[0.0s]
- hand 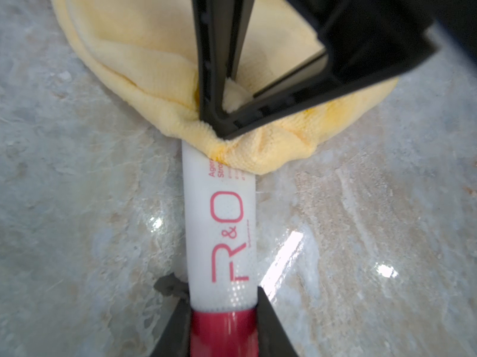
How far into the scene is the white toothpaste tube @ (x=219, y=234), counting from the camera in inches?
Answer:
3.2 inches
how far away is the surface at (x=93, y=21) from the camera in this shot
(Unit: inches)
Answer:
4.2 inches
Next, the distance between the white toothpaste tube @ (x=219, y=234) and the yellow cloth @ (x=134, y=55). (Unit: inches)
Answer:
3.6 inches
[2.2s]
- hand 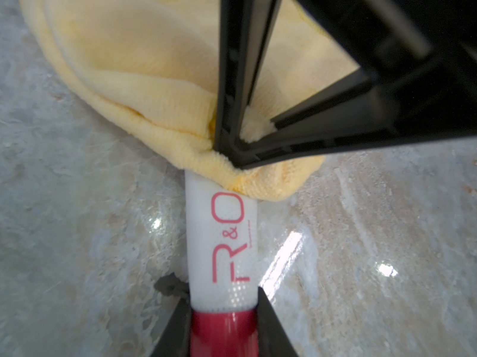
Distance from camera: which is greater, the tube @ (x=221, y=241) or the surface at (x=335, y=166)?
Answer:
The surface at (x=335, y=166)
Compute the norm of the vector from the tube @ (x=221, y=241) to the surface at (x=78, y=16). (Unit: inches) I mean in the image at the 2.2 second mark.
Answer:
4.6 inches
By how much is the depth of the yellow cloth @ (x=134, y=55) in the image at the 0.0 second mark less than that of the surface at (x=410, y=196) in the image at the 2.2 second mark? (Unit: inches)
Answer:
2.1 inches
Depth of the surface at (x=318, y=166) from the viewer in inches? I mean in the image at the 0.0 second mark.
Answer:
5.4 inches
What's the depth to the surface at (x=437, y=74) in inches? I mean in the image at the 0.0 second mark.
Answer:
7.9 inches
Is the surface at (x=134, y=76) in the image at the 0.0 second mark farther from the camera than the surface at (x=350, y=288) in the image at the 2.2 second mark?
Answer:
No
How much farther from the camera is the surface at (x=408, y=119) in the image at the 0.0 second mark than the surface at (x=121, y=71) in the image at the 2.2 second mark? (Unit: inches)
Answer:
3.3 inches
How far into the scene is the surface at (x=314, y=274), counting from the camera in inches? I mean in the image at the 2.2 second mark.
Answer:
4.6 inches
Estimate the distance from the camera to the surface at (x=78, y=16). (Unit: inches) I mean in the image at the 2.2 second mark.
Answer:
3.5 inches
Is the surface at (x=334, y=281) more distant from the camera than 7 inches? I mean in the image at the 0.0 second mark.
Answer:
No
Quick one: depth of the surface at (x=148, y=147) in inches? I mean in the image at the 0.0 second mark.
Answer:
4.3 inches
